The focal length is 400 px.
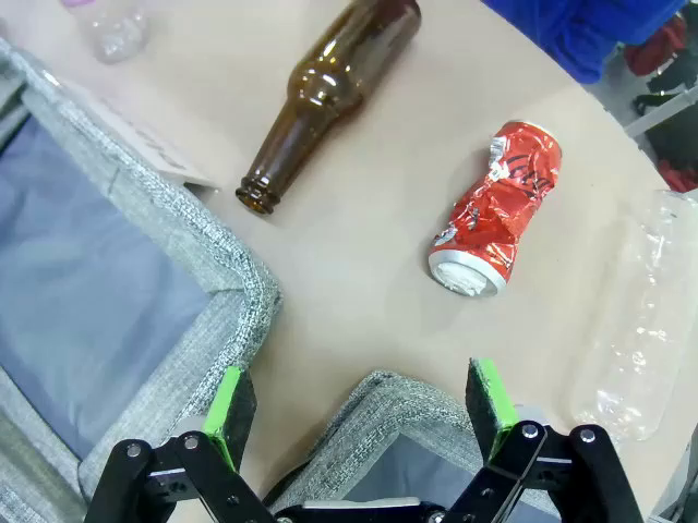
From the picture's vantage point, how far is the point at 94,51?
0.255m

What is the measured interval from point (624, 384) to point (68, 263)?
0.466 metres

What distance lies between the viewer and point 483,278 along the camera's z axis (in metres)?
0.239

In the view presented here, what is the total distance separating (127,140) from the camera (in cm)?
18.9

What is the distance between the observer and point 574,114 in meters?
0.318

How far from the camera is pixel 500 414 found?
10.1 cm

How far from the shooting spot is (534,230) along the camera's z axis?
0.962 ft

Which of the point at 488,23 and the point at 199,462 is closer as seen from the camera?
the point at 199,462

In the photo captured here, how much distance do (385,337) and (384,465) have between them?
0.088 metres

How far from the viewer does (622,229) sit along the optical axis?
0.310 metres

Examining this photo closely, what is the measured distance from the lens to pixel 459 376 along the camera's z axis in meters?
0.269

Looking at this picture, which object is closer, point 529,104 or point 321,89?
point 321,89

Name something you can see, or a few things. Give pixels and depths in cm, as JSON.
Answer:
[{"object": "table", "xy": [359, 272], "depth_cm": 26.7}]

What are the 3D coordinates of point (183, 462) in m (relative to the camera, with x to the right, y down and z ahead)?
(-0.040, 0.047, 0.082)

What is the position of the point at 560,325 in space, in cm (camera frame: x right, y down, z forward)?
(16.9, 4.5, 28.7)

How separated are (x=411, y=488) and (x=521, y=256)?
0.191m

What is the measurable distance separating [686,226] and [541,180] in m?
0.260

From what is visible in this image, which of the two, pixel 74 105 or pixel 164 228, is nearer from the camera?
pixel 74 105
